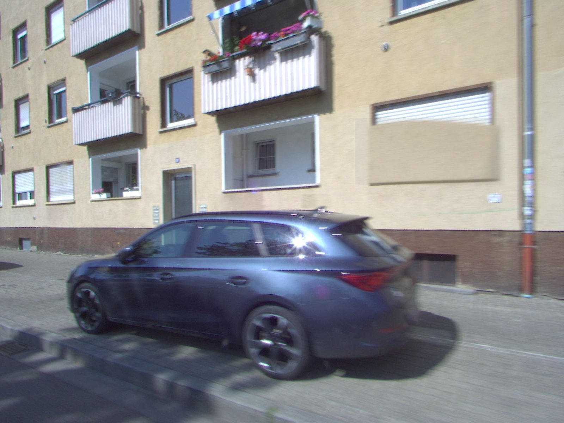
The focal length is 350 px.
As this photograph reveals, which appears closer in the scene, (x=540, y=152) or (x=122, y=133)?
(x=540, y=152)

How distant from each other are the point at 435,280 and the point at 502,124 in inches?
105

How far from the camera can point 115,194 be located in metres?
12.6

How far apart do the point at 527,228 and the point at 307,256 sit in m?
4.19

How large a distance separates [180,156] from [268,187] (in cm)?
297

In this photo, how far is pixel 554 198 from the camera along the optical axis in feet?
16.9

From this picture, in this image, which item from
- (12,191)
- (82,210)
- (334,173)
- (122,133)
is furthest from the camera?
(12,191)

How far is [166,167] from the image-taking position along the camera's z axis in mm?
9457

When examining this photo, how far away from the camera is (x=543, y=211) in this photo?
5209mm

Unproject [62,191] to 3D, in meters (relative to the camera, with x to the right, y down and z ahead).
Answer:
(-8.08, -0.69, 12.61)

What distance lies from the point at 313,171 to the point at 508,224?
4.25 metres

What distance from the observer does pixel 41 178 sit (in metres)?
13.2

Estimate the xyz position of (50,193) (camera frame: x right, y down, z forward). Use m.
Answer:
(-8.76, -0.66, 12.96)

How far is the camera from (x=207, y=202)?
872 centimetres

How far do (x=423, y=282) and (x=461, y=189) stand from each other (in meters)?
1.68

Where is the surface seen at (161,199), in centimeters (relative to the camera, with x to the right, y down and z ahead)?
(-335, -31, 959)

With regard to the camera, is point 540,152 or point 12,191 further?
point 12,191

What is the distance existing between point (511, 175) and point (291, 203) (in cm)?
392

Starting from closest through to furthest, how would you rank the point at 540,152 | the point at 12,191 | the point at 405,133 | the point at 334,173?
the point at 540,152
the point at 405,133
the point at 334,173
the point at 12,191

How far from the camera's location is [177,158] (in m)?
9.25

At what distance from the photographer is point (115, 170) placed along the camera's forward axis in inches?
488

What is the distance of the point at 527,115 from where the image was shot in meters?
5.32
